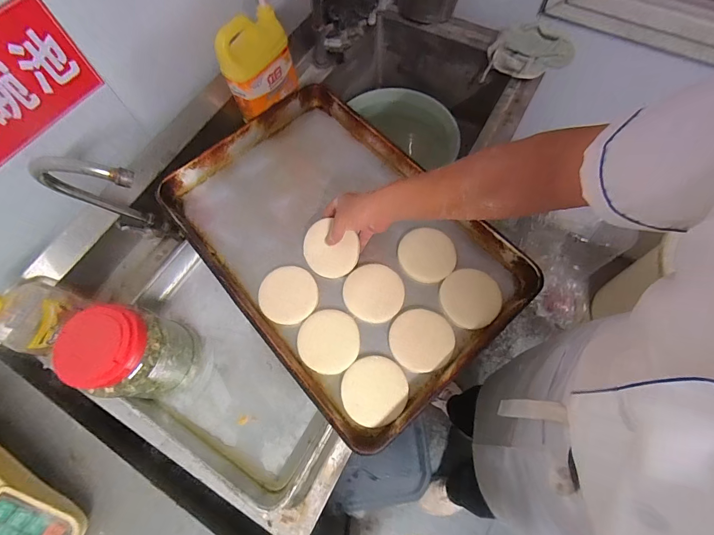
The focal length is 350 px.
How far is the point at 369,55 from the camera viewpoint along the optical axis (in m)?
1.060

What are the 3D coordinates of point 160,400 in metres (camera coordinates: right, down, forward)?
(-0.334, 0.225, 0.585)

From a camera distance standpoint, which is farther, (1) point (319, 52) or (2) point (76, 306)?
(1) point (319, 52)

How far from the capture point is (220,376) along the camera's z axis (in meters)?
0.606

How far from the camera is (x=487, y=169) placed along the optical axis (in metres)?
0.424

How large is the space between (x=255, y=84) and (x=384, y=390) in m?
0.633

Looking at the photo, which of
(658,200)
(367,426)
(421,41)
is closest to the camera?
(658,200)

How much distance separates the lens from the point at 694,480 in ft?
0.670

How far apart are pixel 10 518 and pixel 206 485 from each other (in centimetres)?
23.8

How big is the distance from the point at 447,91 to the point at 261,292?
88.2 centimetres

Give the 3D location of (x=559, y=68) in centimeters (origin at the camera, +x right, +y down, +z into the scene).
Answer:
(51.5, -50.4, 87.6)

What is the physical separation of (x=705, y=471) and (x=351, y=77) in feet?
3.968

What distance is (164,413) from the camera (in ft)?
1.883

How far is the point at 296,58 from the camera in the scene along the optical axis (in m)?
0.889

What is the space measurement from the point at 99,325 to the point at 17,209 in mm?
297

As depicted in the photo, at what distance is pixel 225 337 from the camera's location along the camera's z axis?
0.628m

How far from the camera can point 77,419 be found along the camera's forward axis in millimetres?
572

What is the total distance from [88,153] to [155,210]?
13.8 cm

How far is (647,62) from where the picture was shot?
2.902 ft

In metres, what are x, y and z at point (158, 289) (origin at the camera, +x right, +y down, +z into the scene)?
(-0.392, 0.043, 0.682)

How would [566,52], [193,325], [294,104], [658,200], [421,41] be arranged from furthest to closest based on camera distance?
[421,41] → [566,52] → [294,104] → [193,325] → [658,200]

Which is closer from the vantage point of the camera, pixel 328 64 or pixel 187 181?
pixel 187 181

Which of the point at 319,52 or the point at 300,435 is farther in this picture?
the point at 319,52
